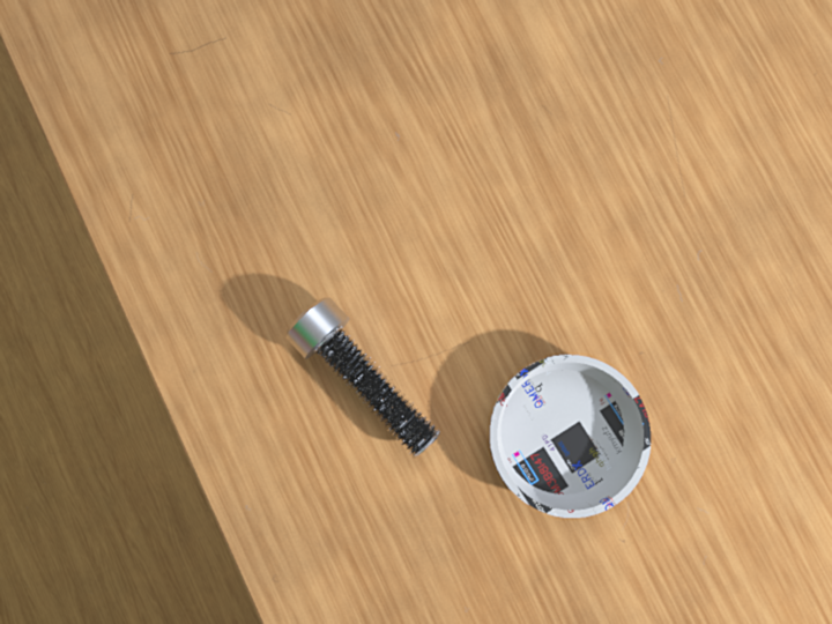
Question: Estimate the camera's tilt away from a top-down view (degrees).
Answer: 4°

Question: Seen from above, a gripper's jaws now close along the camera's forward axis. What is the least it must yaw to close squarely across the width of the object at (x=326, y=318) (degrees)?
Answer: 47°

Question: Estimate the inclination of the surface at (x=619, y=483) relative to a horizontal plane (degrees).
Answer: 79°

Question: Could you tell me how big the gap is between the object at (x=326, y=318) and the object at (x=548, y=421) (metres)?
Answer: 0.025m

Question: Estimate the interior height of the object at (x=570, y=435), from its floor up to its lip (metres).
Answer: 0.016m

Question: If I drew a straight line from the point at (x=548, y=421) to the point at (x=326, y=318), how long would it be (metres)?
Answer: 0.129m

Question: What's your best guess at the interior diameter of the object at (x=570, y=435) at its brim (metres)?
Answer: 0.074m

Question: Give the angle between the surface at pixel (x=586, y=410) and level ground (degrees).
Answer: 0°

